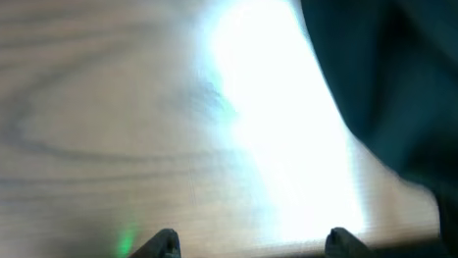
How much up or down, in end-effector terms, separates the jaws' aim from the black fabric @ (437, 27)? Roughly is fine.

Up 5 centimeters

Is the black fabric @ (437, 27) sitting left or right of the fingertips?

Right

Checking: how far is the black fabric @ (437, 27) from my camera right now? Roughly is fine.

13 centimeters

